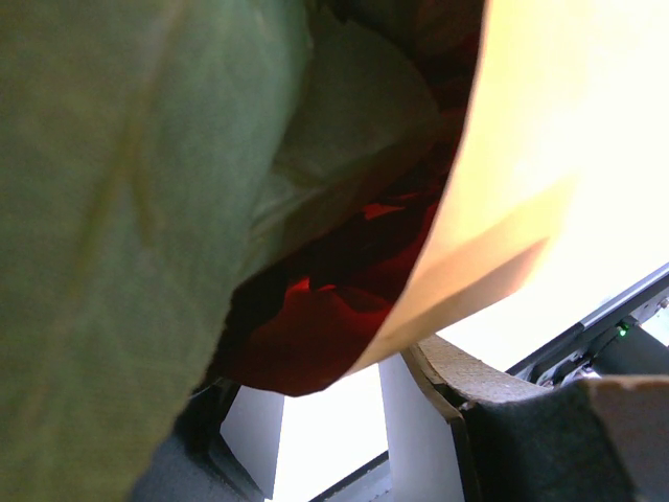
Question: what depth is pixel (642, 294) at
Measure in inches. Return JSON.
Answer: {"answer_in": 16.2}

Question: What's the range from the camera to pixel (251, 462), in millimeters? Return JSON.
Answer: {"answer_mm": 84}

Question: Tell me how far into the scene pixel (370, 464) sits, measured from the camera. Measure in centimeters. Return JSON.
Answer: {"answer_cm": 32.5}

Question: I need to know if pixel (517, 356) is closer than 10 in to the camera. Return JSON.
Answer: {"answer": false}

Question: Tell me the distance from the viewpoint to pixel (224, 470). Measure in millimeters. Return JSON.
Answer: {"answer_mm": 65}

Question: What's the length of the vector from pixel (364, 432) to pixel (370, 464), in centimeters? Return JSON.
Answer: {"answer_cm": 6.7}

